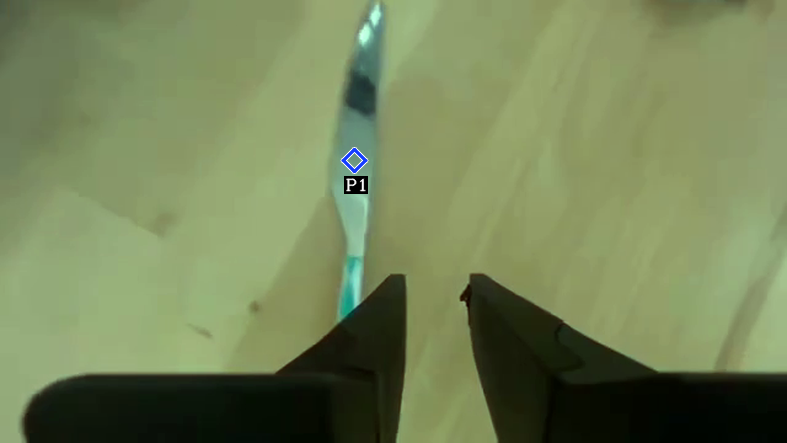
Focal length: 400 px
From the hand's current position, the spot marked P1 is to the left.
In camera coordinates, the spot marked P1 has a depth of 17.2 centimeters.
